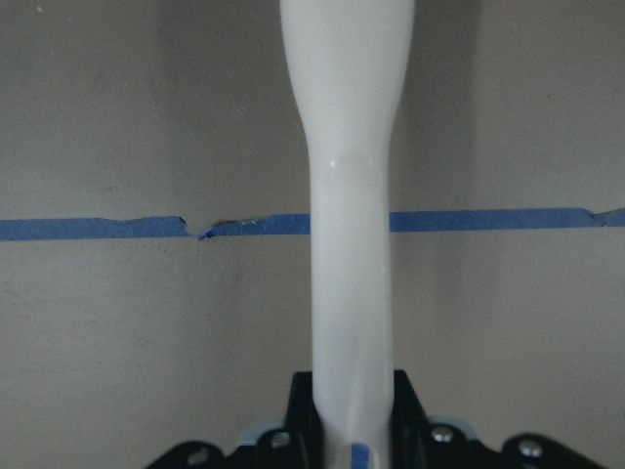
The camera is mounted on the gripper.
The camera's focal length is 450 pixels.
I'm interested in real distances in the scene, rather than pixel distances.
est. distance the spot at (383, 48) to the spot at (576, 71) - 10.6 cm
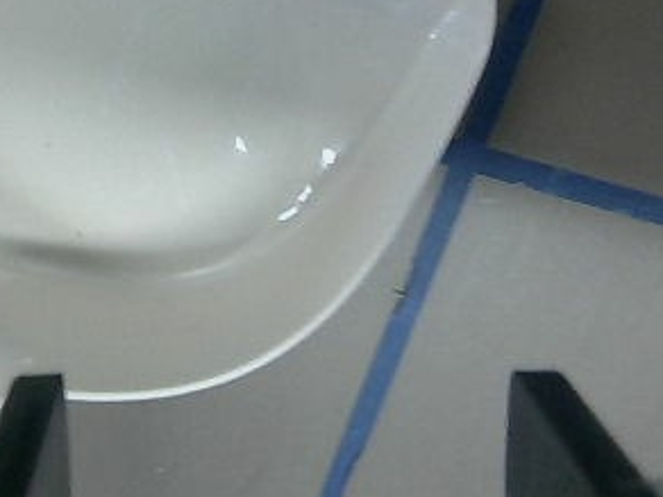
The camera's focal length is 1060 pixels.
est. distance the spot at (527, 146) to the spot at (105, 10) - 14.8 cm
